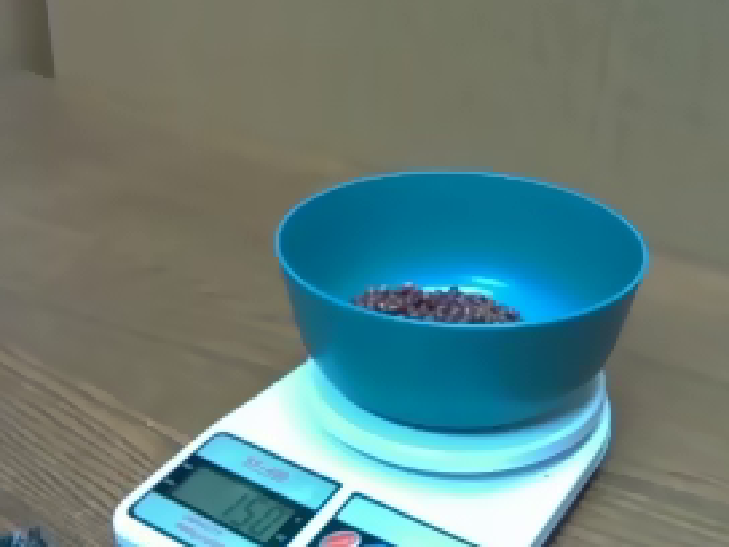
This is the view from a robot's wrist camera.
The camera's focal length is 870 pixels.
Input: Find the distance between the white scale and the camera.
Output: around 0.34 meters
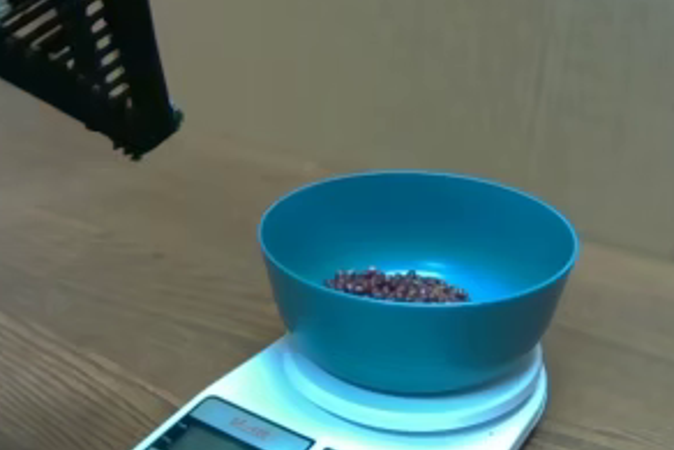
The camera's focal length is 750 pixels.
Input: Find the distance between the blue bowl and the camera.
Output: around 0.47 meters
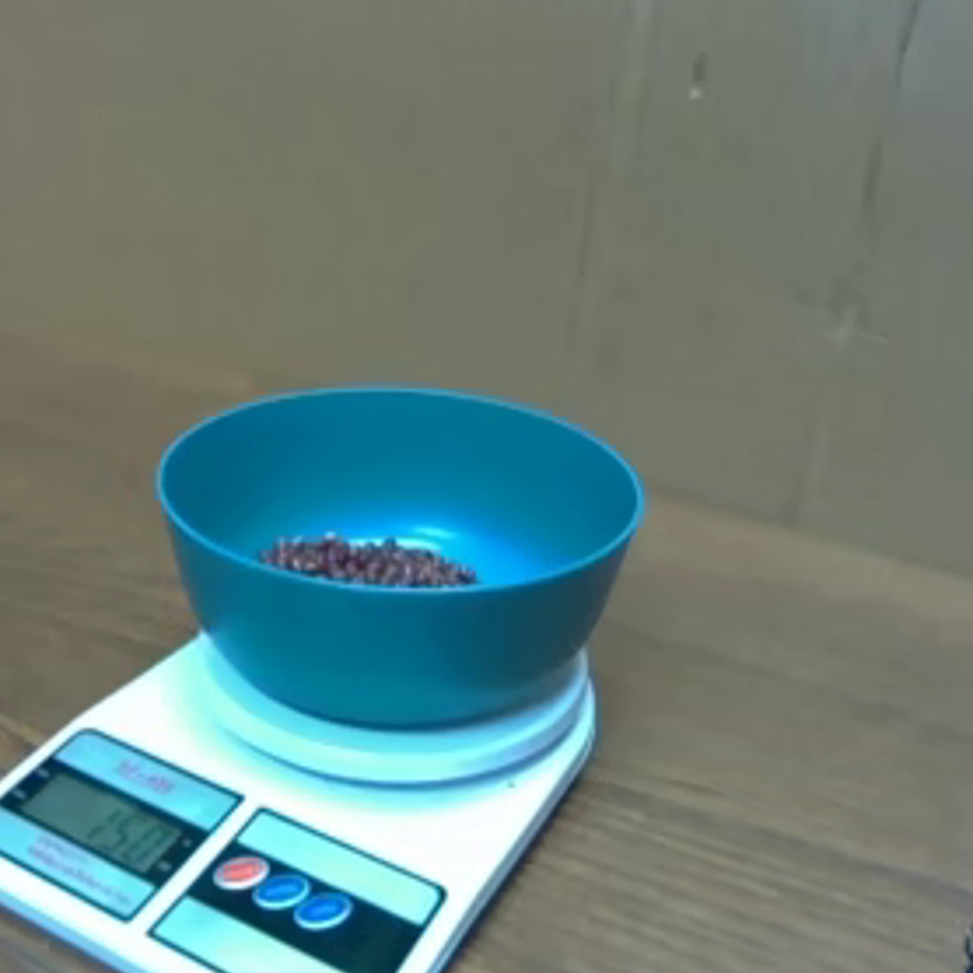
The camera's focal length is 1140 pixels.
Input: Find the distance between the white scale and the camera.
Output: around 0.34 meters
